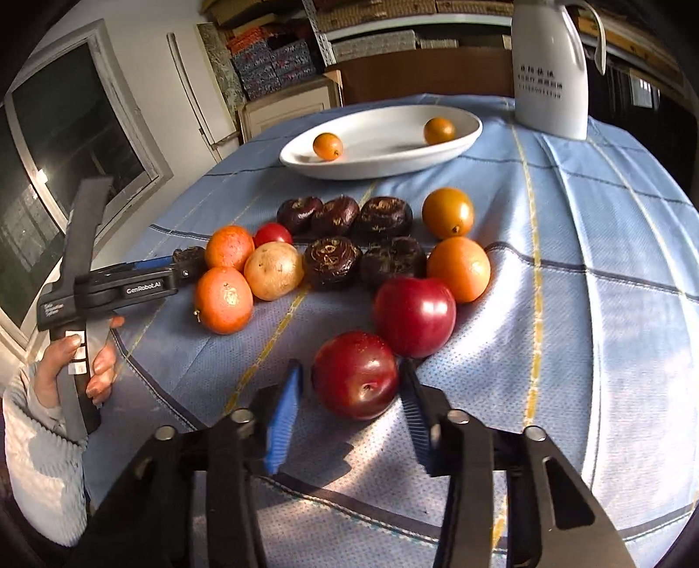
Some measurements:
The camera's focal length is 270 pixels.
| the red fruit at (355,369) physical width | 3.6 centimetres |
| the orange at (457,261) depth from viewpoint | 12.8 centimetres |
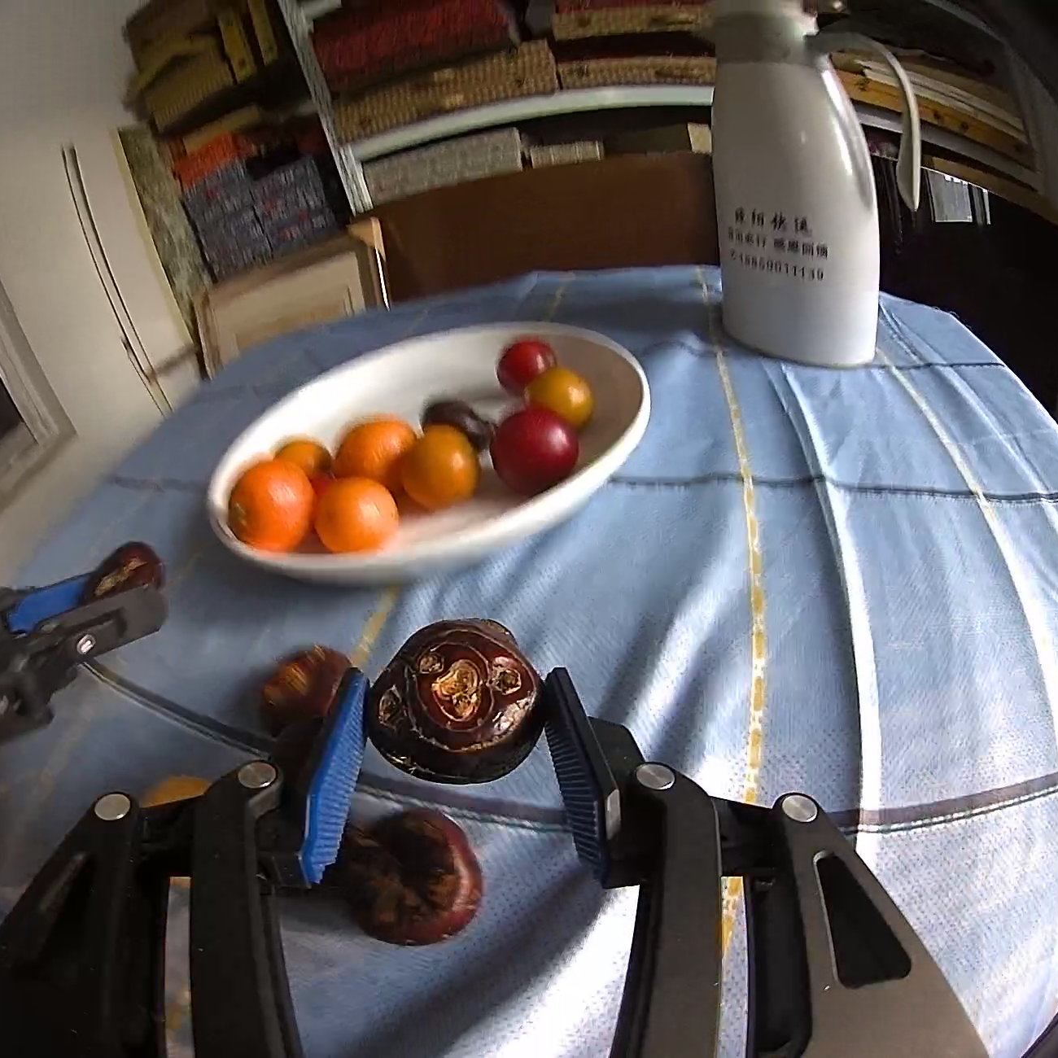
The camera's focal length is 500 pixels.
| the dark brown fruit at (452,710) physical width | 3.8 centimetres |
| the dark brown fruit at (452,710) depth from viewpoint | 10.3 centimetres |
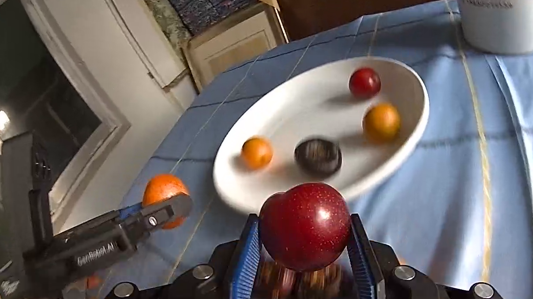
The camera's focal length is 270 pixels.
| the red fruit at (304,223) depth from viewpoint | 10.5 centimetres |
